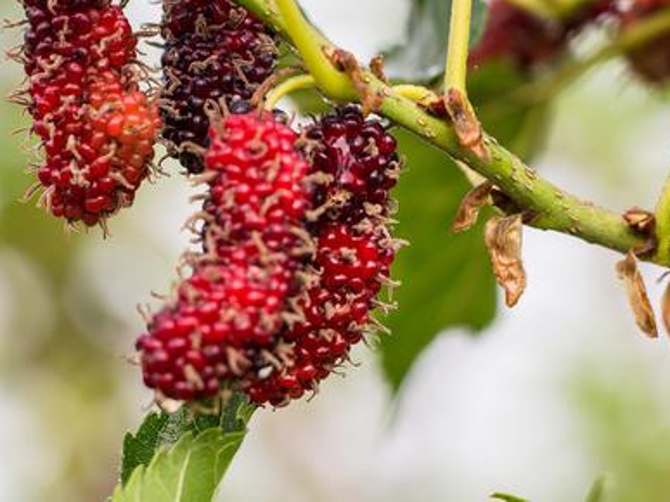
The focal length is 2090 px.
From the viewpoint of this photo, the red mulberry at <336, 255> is 207 millimetres away.
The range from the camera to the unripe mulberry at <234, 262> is 198 millimetres.
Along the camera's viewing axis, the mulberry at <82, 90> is 213 millimetres out.
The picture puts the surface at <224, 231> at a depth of 201 millimetres.
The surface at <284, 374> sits 204 millimetres from the camera.
